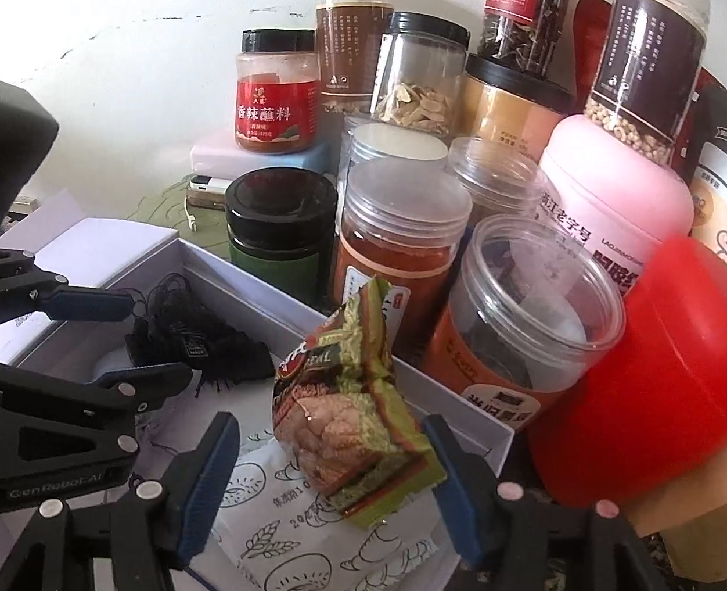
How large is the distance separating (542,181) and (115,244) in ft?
0.91

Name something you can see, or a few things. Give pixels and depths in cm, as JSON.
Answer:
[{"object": "white printed paper sachet", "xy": [296, 568], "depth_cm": 10.3}]

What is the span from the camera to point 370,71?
226 mm

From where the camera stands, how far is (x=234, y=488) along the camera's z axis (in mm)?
126

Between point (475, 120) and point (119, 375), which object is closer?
point (119, 375)

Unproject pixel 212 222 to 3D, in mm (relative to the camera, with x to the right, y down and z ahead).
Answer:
(-139, -70, 307)

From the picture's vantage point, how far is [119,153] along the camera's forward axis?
37.6 cm

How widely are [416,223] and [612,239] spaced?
11.0 cm

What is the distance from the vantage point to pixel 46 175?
427 millimetres

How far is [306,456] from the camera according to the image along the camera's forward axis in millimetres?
119

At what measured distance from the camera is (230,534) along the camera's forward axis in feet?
0.36

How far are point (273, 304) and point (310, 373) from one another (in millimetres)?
71

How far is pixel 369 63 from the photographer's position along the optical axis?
0.727 feet

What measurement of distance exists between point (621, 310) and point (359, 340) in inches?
5.01

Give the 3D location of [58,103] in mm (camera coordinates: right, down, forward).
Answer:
(-438, -305, 325)

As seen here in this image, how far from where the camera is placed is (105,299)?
0.15m

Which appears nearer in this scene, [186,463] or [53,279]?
[186,463]

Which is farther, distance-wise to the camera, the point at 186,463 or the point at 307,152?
the point at 307,152
